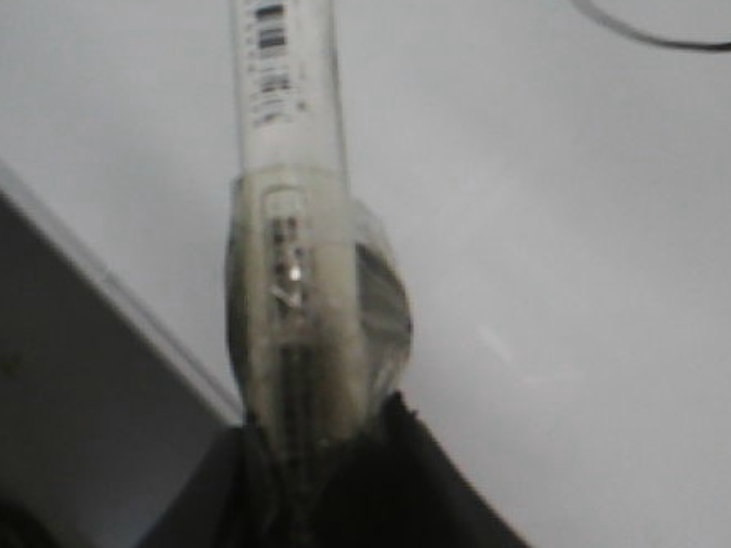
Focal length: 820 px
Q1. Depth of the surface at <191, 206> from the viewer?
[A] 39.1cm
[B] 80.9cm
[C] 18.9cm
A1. [A] 39.1cm

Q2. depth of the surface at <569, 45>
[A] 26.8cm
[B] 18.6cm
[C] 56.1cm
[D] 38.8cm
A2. [A] 26.8cm

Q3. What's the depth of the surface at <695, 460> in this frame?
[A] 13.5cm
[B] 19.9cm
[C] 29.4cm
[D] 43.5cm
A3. [C] 29.4cm

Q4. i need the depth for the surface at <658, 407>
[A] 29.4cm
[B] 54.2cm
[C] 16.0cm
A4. [A] 29.4cm

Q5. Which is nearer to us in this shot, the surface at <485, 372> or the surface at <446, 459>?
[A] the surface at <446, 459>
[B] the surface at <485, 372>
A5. [A] the surface at <446, 459>

